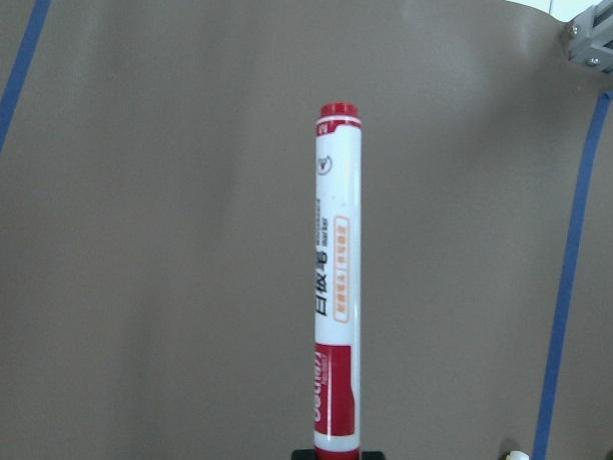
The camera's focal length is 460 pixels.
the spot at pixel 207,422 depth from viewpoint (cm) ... 29.7
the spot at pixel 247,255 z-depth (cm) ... 30.8
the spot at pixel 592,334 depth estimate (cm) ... 33.0
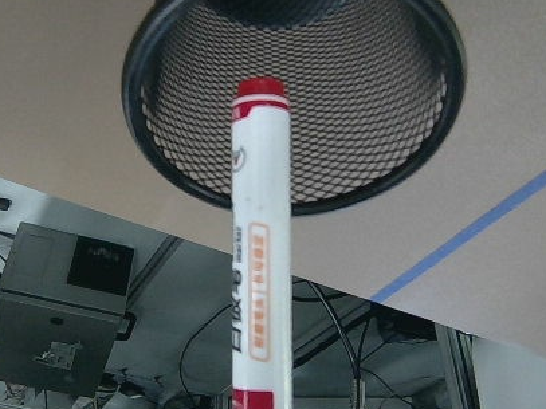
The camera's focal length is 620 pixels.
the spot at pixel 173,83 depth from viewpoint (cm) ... 20.4
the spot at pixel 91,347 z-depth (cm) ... 152.0
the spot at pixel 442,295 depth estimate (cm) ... 43.2
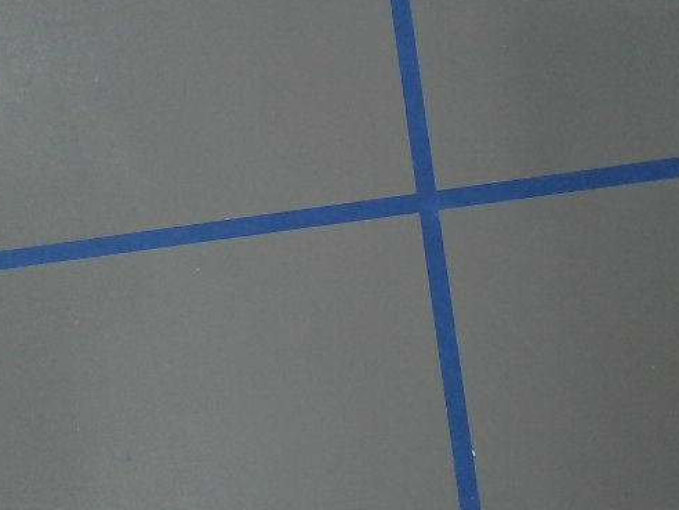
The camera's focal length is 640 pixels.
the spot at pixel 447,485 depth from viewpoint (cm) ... 32.7
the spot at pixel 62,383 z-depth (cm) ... 34.2
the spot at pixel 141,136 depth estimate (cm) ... 33.9
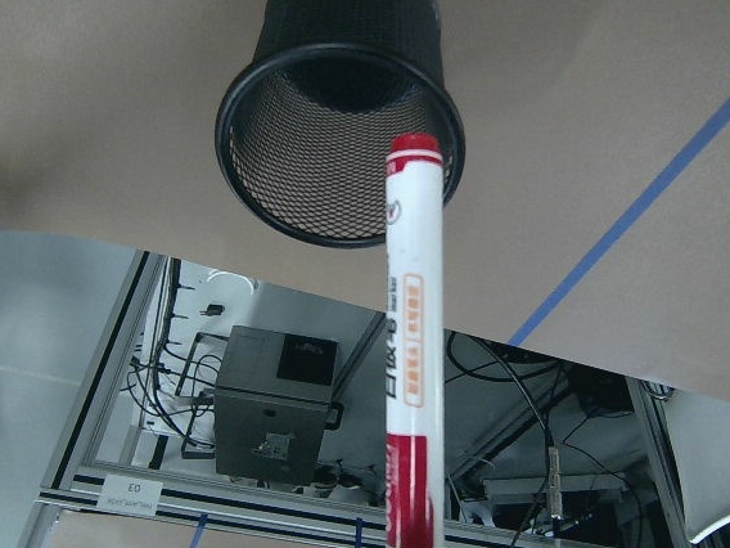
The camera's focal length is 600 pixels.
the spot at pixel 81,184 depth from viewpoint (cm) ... 35.6
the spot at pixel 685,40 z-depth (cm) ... 28.3
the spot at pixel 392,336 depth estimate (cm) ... 13.6
